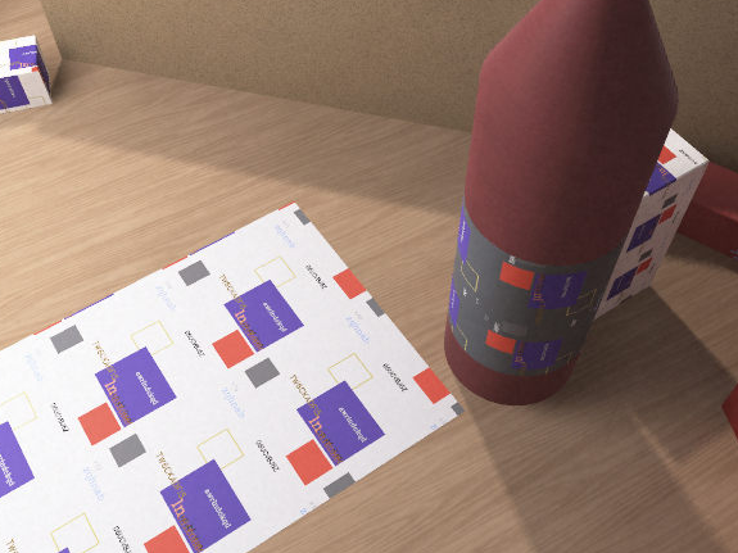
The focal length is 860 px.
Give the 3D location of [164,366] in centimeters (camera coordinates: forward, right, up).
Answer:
(56.6, -13.5, -5.9)

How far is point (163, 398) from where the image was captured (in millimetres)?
553

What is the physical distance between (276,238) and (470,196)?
0.229 metres

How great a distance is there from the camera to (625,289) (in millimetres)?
576

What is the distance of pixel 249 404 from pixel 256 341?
0.153ft

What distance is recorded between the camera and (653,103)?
1.168 feet

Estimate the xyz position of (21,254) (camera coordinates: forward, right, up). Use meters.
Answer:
(0.619, -0.253, 0.016)

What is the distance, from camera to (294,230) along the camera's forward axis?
63.0 cm

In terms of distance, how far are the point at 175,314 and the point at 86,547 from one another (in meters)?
0.162

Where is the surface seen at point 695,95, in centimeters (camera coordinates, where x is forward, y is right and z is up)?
(60.2, 22.9, 12.7)

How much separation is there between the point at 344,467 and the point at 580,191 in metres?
0.241

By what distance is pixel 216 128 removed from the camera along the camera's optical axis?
0.690 meters

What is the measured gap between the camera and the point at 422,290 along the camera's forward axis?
0.600m

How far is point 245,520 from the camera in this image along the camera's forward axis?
507 mm

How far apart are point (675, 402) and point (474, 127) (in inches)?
10.10

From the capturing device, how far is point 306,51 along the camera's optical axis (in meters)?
0.661

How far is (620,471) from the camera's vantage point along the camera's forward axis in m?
0.524
